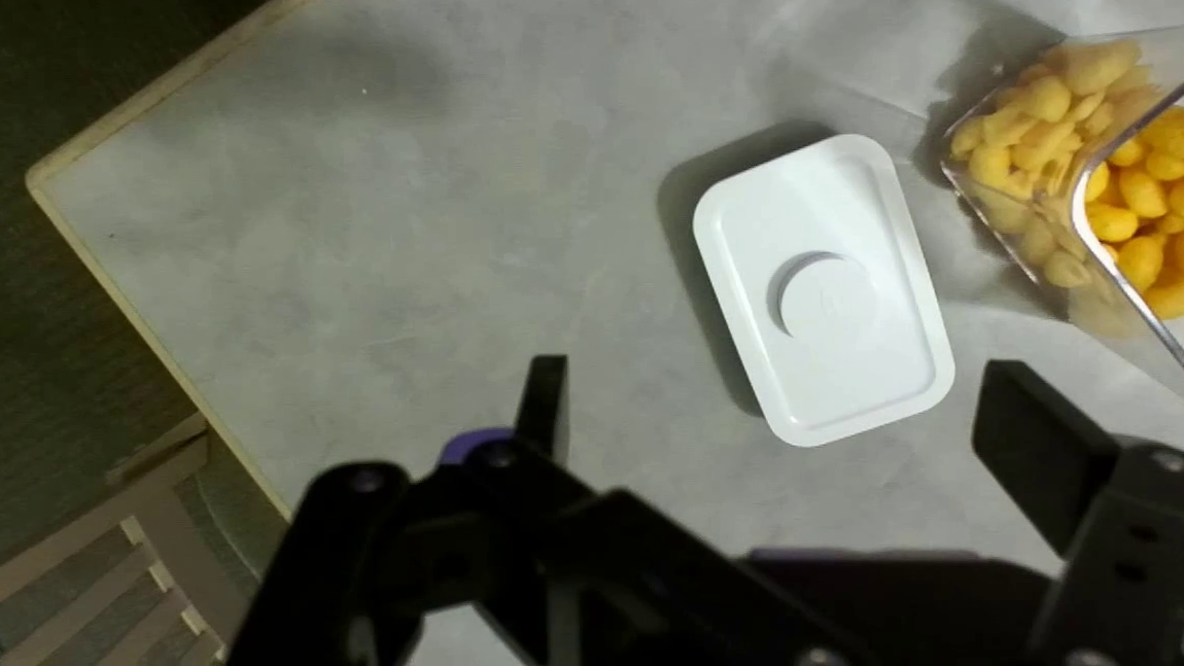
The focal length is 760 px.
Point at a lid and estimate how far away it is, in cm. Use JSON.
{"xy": [808, 245], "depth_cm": 39.2}
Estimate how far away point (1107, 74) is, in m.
0.331
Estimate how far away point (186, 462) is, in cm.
81.5
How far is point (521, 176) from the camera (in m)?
0.420
